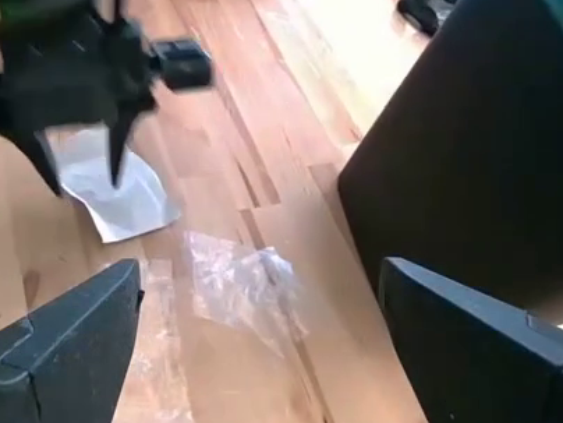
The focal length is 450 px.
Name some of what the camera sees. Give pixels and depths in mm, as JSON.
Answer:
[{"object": "white scrap", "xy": [119, 200], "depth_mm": 349}]

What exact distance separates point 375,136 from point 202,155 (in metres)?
0.15

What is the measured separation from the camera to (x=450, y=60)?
307 millimetres

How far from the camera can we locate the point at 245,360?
32.3 centimetres

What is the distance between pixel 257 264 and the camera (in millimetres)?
368

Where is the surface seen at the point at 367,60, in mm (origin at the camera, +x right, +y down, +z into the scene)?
(105, -189, 581)

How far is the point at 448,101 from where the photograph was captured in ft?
1.02

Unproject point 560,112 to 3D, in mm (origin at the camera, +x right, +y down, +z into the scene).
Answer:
(139, -50, 244)

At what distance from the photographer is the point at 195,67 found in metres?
0.27

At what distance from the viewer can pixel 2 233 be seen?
0.30m

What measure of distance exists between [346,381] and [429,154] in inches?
6.93

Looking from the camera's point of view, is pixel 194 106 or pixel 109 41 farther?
pixel 194 106

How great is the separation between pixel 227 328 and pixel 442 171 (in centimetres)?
18.6

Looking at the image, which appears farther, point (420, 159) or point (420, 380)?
point (420, 159)

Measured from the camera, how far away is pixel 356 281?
0.40 m

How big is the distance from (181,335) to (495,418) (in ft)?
0.88

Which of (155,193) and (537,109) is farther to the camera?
(155,193)

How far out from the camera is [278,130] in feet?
1.50
